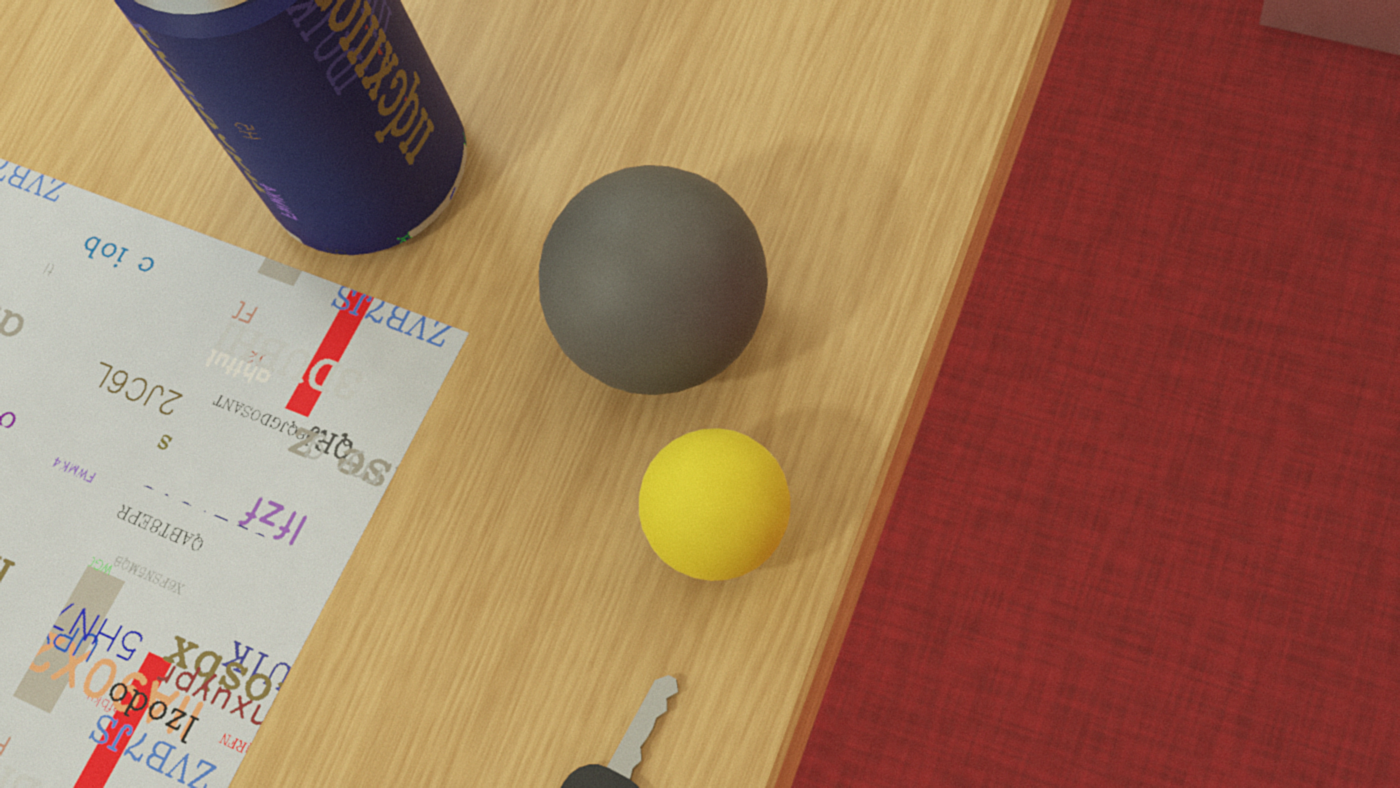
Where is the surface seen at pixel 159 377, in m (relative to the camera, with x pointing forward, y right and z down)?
(0.599, -0.172, -0.005)

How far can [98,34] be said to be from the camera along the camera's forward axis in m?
0.657

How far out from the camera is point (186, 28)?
0.488 metres

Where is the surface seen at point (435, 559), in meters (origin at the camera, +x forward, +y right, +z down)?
(0.560, -0.079, 0.049)

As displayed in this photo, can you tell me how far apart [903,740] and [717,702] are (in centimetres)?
94.3

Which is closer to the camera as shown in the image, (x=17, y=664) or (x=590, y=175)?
(x=17, y=664)

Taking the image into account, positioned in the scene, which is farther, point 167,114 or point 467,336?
point 167,114

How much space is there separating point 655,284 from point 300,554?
14.3 cm

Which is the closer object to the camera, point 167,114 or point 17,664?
point 17,664

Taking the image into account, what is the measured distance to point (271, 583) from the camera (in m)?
0.565

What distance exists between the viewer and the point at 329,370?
0.591 m

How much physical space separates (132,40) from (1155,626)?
1.012 meters

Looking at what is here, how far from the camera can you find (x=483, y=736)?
0.537 metres

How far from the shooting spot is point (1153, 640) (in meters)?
1.445

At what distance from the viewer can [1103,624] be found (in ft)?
4.776

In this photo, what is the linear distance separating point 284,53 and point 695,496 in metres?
0.161

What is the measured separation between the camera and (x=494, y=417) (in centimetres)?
57.6
